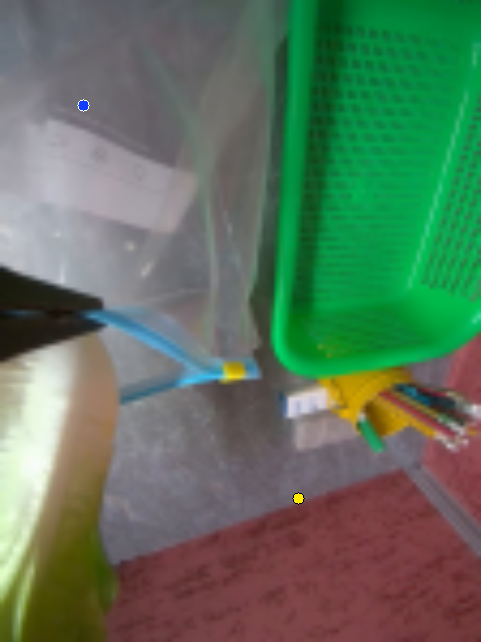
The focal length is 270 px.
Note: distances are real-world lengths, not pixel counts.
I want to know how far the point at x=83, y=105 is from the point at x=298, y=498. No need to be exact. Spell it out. Seventy-three centimetres
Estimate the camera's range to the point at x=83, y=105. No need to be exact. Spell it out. Twenty-three centimetres
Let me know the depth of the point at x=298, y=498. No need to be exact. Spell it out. Sixty centimetres
